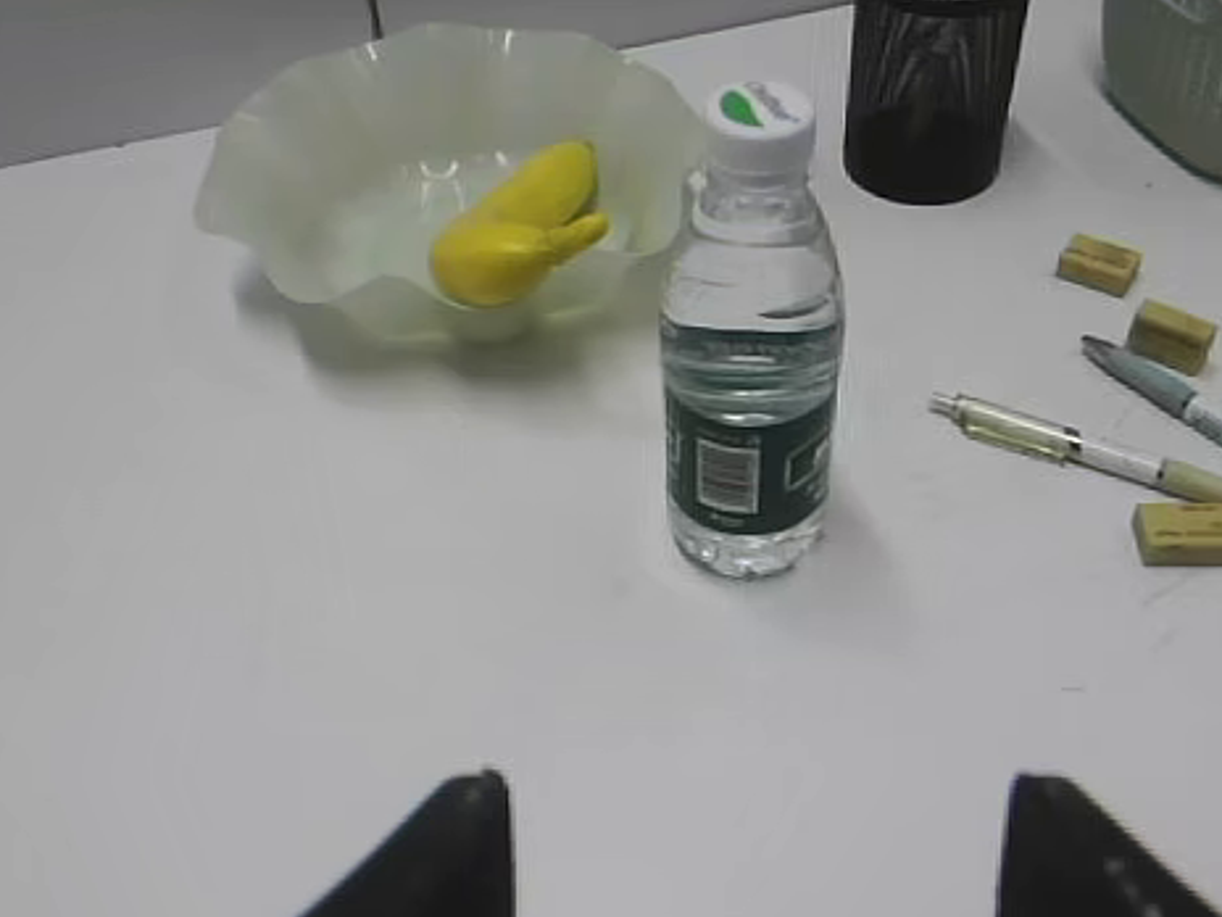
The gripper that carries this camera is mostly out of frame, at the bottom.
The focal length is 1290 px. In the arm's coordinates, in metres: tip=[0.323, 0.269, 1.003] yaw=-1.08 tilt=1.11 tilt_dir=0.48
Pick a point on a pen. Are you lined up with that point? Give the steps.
Pen: at (991, 422)
Going straight down, the gripper lands: below the picture
Error right in the picture: about 0.107 m
Error up in the picture: about 0.319 m
Picture right, in the arm's axes = (cos(yaw), sin(yaw)) = (cos(-1.08), sin(-1.08)) = (0.471, -0.882)
Picture up, in the arm's axes = (-sin(yaw), cos(yaw)) = (0.882, 0.471)
Move = error right * picture right + error up * picture up = 0.107 * (0.471, -0.882) + 0.319 * (0.882, 0.471) = (0.332, 0.056) m
New position = tip + move = (0.323, 0.269) + (0.332, 0.056) = (0.655, 0.325) m
Distance to move = sqrt(0.332^2 + 0.056^2) = 0.337 m
Lined up (within 0.02 m)? 0.337 >= 0.02, so no
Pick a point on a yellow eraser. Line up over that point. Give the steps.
Yellow eraser: at (1173, 533)
Going straight down, the gripper lands: below the picture
Error right in the picture: about 0.163 m
Error up in the picture: about 0.258 m
Picture right, in the arm's axes = (cos(yaw), sin(yaw)) = (cos(-1.08), sin(-1.08)) = (0.471, -0.882)
Picture up, in the arm's axes = (-sin(yaw), cos(yaw)) = (0.882, 0.471)
Move = error right * picture right + error up * picture up = 0.163 * (0.471, -0.882) + 0.258 * (0.882, 0.471) = (0.304, -0.022) m
New position = tip + move = (0.323, 0.269) + (0.304, -0.022) = (0.627, 0.247) m
Distance to move = sqrt(0.304^2 + (-0.022)^2) = 0.305 m
Lined up before moving (within 0.02 m)? 0.305 >= 0.02, so no
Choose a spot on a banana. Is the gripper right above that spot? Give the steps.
Banana: at (488, 262)
Going straight down, the gripper lands: below the picture
Error right in the picture: about -0.087 m
Error up in the picture: about 0.333 m
Picture right, in the arm's axes = (cos(yaw), sin(yaw)) = (cos(-1.08), sin(-1.08)) = (0.471, -0.882)
Picture up, in the arm's axes = (-sin(yaw), cos(yaw)) = (0.882, 0.471)
Move = error right * picture right + error up * picture up = -0.087 * (0.471, -0.882) + 0.333 * (0.882, 0.471) = (0.253, 0.234) m
New position = tip + move = (0.323, 0.269) + (0.253, 0.234) = (0.576, 0.503) m
Distance to move = sqrt(0.253^2 + 0.234^2) = 0.345 m
Lined up (within 0.02 m)? 0.345 >= 0.02, so no
